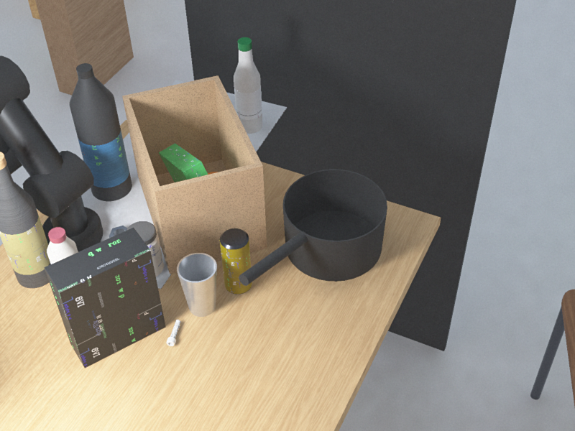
farther of the bottle located at (248, 88) and the bolt located at (174, 334)	the bottle
measured depth of the pot located at (330, 218)	1.7 meters
Euclidean distance the bottle located at (248, 88) to the bolt located at (174, 334)	0.6 meters
depth at the point at (537, 236)	2.8 meters
